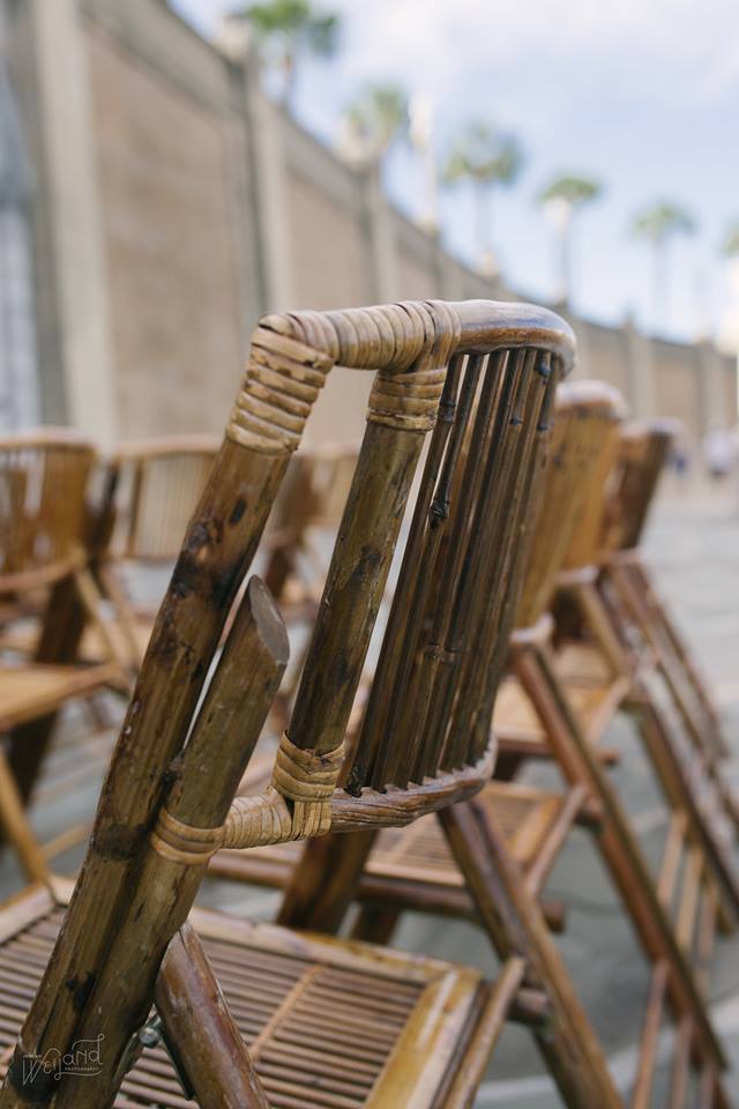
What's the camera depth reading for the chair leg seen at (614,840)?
approximately 177.5 centimeters

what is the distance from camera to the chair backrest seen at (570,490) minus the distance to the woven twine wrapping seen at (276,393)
approximately 69.4 centimeters

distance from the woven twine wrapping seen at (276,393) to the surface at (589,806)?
approximately 95.2 centimeters

